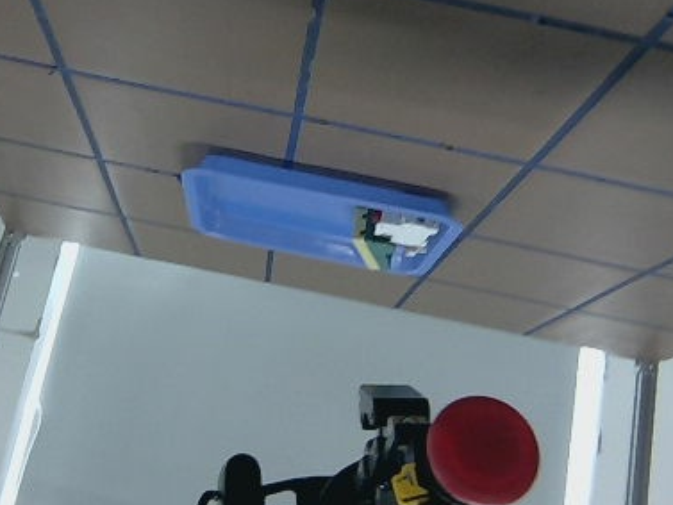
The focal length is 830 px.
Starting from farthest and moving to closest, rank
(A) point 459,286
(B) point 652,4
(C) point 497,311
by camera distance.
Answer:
(C) point 497,311, (A) point 459,286, (B) point 652,4

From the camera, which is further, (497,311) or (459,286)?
(497,311)

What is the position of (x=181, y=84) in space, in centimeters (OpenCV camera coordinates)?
(-15.1, -16.4, 80.3)

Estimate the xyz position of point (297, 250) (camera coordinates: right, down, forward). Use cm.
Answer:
(-5.6, -0.2, 117.8)

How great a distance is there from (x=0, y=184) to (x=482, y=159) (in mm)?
739

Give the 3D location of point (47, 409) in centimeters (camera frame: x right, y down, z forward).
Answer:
(-86.8, 47.3, 242.9)

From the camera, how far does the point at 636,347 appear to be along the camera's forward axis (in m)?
1.489

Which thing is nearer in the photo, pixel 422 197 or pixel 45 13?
pixel 45 13

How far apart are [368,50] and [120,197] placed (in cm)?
59.2

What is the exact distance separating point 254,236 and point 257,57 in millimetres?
463

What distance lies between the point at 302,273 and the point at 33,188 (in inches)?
18.06

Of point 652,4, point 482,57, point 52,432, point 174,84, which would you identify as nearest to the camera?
point 652,4

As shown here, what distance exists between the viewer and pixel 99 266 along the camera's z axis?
2.551 metres

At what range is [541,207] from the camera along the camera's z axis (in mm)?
954

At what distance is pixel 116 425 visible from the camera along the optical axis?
7.994 ft

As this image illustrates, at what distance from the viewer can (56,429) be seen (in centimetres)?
242.0

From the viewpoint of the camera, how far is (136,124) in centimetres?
91.0

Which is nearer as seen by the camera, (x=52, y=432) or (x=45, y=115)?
(x=45, y=115)

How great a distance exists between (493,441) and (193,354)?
2.182 m

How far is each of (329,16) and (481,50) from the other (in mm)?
123

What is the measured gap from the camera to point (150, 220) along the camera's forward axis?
125.4 centimetres

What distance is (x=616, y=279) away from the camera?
1.149 metres

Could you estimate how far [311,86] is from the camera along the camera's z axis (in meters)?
0.766
